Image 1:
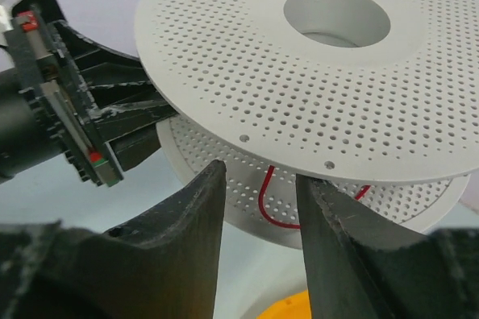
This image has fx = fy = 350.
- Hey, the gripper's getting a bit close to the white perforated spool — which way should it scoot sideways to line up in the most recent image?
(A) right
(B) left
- (A) right
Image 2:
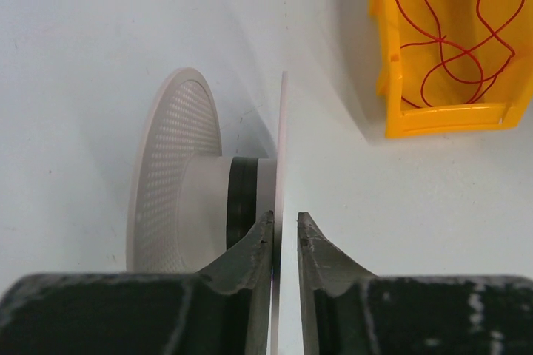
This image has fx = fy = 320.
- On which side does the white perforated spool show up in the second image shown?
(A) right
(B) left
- (B) left
